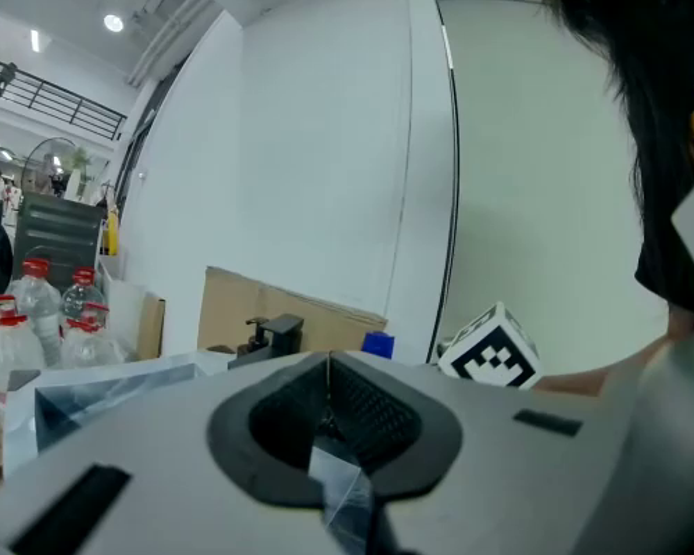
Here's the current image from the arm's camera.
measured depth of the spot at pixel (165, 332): 74.4 cm.
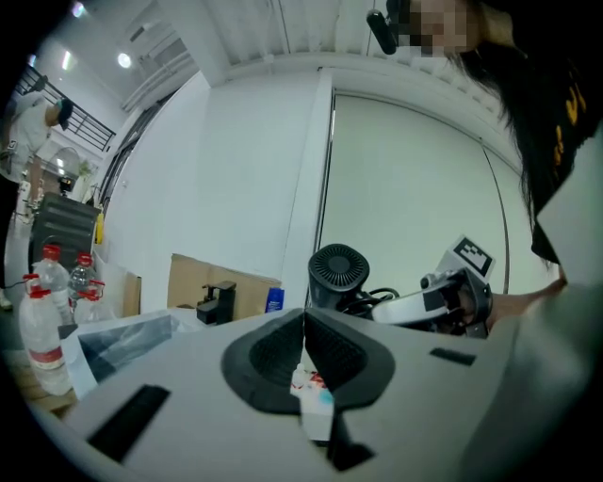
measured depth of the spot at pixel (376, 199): 72.8 cm.
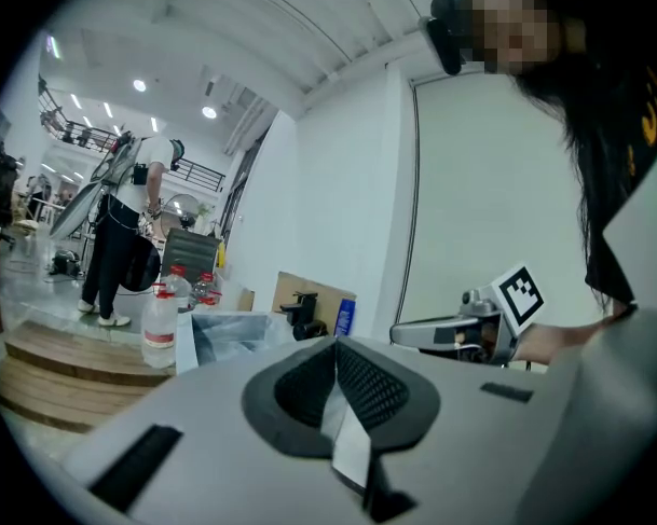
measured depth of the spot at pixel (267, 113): 315.4 cm.
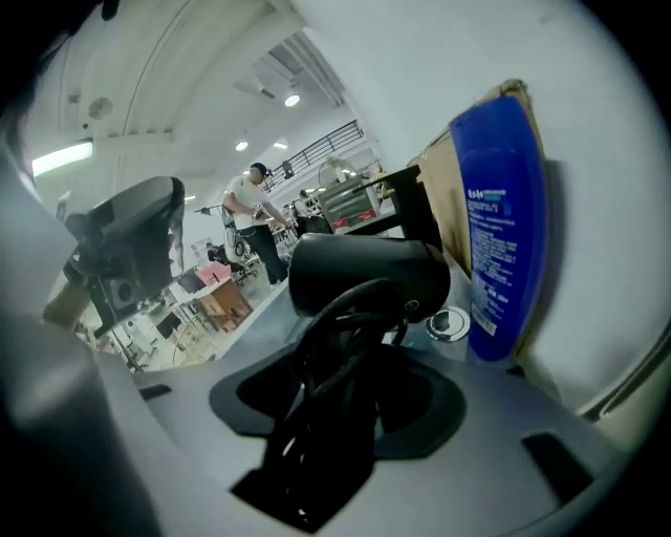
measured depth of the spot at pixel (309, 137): 468.0 cm.
